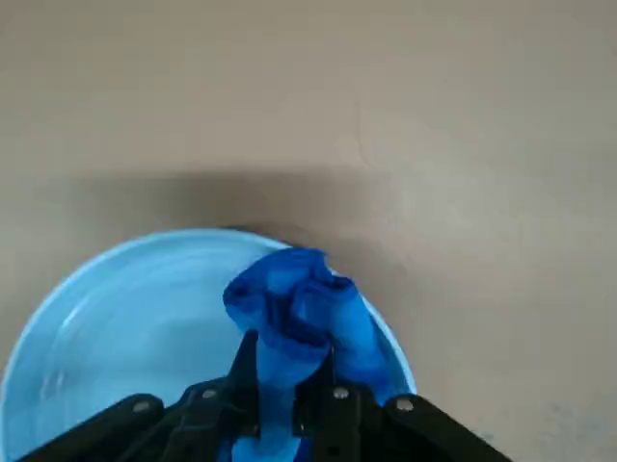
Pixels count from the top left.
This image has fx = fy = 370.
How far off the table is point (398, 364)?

2.6 cm.

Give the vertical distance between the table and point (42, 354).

1.9 cm.

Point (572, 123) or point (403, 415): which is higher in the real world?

Point (403, 415).

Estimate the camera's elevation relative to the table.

18.6 cm.

